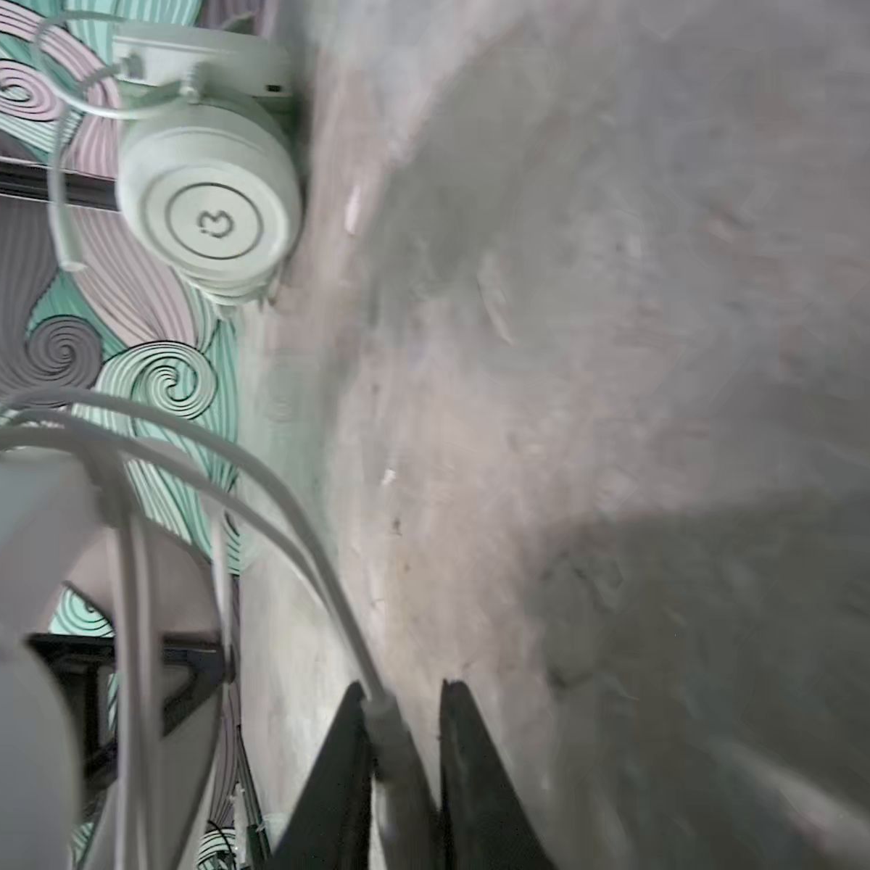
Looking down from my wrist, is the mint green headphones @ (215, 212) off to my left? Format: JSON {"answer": true}
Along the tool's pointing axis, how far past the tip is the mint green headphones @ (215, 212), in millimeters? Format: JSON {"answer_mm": 235}
